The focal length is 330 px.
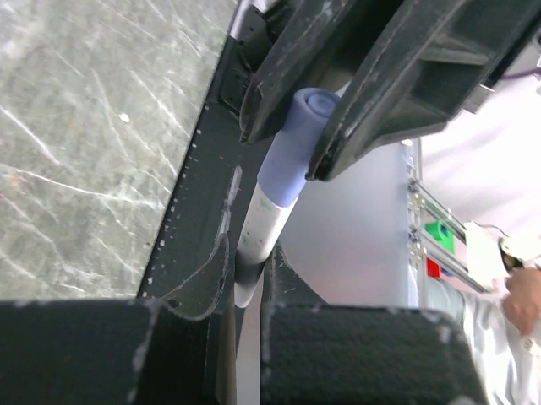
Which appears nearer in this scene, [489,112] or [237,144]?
[237,144]

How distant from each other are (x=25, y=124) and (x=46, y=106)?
2.5cm

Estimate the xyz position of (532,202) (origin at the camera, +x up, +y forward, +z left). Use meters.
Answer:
(0.007, 1.336, -1.073)

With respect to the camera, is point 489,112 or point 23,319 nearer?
point 23,319

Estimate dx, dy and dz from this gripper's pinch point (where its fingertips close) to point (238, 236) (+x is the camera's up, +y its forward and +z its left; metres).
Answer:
(-0.020, 0.243, 0.030)

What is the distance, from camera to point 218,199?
0.388m

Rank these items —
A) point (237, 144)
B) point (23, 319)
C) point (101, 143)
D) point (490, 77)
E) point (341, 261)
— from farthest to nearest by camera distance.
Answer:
point (341, 261) > point (237, 144) > point (101, 143) > point (490, 77) > point (23, 319)

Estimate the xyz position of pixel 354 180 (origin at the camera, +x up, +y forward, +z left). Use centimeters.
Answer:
(4.3, 59.7, -15.4)

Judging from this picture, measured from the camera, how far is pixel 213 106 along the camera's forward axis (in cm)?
41.5

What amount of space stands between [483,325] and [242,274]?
0.994 meters

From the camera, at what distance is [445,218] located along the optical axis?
0.810 metres

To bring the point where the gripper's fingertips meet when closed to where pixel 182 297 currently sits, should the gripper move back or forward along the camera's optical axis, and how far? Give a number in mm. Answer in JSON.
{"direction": "back", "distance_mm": 70}

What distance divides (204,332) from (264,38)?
440 mm

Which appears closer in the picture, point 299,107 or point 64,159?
point 299,107

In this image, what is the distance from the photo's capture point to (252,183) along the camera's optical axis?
1.399ft

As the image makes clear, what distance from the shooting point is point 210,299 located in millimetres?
78

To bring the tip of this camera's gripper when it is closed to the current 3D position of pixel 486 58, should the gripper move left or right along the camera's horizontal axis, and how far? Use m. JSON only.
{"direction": "right", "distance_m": 0.070}

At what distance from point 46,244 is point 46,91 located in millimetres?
138

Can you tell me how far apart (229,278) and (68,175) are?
26.1cm

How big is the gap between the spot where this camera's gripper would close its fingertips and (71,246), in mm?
209

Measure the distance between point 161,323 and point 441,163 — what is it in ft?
4.341

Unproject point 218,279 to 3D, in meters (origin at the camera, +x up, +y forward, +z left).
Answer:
(-0.021, 0.092, 0.014)

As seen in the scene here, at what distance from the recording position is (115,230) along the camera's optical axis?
307mm

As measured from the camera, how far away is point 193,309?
0.228ft

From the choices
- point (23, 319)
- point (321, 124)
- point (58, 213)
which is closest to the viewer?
point (23, 319)

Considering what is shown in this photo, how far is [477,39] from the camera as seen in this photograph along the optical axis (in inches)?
3.87

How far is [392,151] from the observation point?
0.737 meters
